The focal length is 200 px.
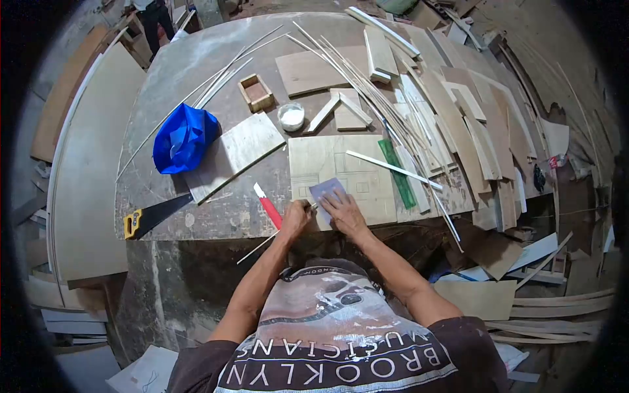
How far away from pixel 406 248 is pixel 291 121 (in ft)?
4.270

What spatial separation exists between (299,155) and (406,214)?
0.413 metres

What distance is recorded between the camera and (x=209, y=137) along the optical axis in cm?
59.2

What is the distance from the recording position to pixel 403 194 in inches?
25.88

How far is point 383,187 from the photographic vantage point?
648mm

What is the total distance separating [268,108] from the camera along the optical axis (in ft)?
2.159

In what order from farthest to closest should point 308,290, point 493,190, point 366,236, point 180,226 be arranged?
point 493,190
point 180,226
point 366,236
point 308,290

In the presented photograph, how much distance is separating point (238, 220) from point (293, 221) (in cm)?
21.5

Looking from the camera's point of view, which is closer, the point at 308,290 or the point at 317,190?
the point at 308,290

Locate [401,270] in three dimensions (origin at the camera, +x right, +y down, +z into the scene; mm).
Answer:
(184, 157, 413)

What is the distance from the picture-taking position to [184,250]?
128.7 cm

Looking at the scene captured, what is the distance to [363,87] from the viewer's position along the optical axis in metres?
0.675

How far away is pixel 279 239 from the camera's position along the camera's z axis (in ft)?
1.549

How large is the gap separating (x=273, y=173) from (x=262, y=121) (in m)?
0.193

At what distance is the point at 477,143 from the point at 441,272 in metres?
1.208

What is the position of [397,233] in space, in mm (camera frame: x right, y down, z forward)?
(589, 248, 1459)

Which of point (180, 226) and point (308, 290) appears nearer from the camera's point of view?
point (308, 290)

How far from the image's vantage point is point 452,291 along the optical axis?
135.2cm

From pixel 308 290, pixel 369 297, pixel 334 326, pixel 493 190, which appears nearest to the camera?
pixel 334 326

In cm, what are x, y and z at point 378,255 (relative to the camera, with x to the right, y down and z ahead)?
(14.3, 13.2, 46.9)

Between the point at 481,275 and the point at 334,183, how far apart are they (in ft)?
4.802

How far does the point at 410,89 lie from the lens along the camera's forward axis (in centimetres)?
72.1
